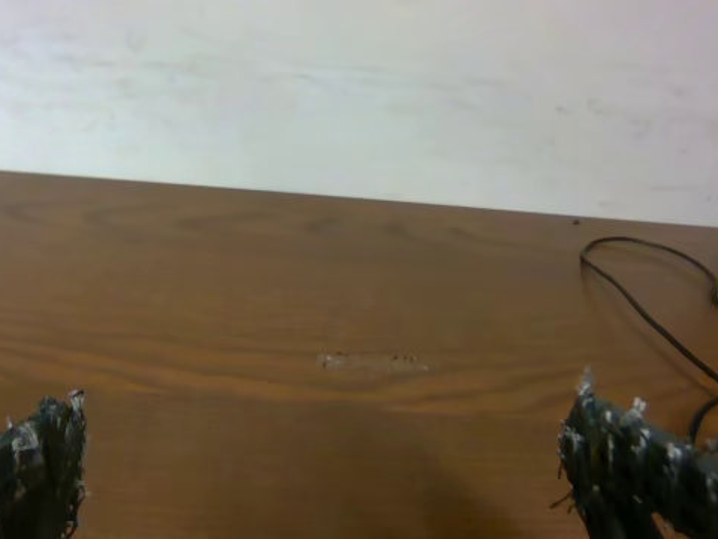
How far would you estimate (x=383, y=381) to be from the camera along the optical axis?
1.146 ft

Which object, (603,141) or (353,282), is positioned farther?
(603,141)

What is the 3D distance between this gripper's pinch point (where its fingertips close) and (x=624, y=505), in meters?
0.06

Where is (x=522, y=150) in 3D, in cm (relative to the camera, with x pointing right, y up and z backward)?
(19.5, 14.4, -60.5)

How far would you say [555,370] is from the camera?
386mm

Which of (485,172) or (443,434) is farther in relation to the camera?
(485,172)

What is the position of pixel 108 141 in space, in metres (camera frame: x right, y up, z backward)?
(-0.306, 0.156, -0.561)

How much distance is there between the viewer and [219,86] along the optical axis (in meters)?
0.54

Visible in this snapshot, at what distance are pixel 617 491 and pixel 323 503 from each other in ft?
0.68

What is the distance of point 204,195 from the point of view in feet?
1.89

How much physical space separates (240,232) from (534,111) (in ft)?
1.20

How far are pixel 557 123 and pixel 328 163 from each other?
272mm

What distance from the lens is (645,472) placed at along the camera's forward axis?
0.08 meters

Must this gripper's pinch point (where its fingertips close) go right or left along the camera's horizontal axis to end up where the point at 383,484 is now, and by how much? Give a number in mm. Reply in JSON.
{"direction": "right", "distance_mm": 23}

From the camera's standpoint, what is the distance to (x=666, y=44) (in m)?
0.56

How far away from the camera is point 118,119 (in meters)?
0.55

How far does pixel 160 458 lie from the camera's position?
0.882ft

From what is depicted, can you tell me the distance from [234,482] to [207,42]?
17.98 inches

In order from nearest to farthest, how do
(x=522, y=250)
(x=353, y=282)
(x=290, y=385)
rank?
(x=290, y=385)
(x=353, y=282)
(x=522, y=250)

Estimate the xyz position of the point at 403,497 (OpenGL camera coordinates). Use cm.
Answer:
(2.4, -12.7, -27.3)

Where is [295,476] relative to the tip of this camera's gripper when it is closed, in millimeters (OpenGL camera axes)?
(-27, -83, -179)

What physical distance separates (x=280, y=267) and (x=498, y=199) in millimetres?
319

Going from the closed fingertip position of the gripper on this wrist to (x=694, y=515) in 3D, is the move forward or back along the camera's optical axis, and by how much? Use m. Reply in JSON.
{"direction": "back", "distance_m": 0.026}

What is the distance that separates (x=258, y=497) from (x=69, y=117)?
1.668 feet

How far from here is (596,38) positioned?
21.48 inches

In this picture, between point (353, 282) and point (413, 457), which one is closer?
point (413, 457)

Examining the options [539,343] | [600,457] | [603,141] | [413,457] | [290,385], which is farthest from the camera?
[603,141]
